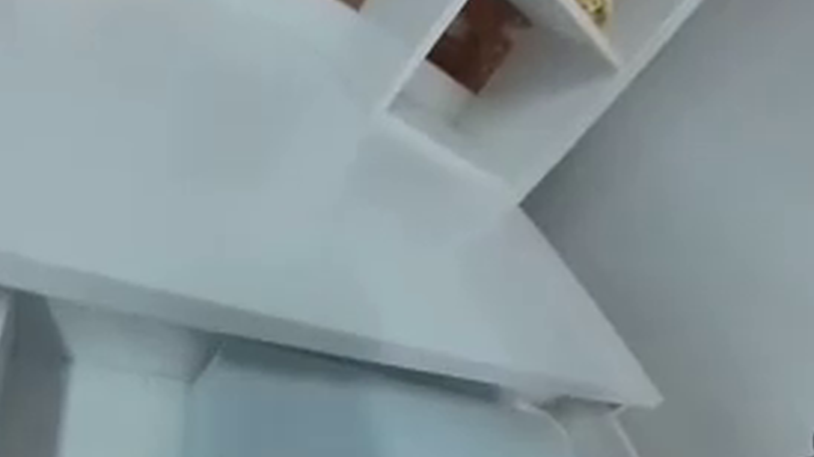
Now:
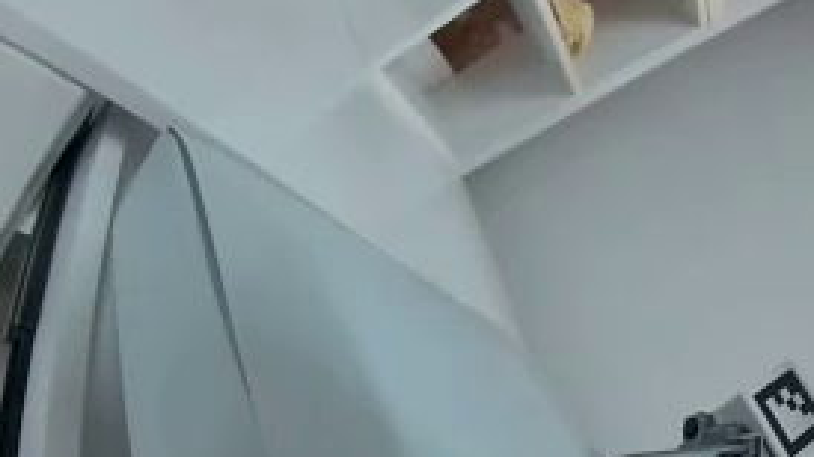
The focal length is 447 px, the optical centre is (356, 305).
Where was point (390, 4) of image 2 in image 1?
[378, 41]
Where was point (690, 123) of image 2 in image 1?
[747, 62]
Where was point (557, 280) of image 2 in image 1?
[662, 288]
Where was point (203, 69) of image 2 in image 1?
[101, 173]
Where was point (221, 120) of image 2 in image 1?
[128, 238]
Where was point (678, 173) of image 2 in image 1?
[757, 122]
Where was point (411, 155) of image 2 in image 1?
[452, 199]
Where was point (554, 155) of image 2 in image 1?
[611, 149]
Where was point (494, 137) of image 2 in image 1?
[543, 149]
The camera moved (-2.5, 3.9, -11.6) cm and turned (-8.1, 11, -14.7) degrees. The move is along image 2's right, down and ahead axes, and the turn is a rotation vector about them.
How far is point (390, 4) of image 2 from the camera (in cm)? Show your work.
Same point in image 1: (378, 41)
Lens distortion: too large to triangulate
Estimated depth ≈ 60.7 cm
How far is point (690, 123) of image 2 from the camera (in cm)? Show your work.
Same point in image 1: (747, 62)
Lens distortion: too large to triangulate
Estimated depth ≈ 84.1 cm
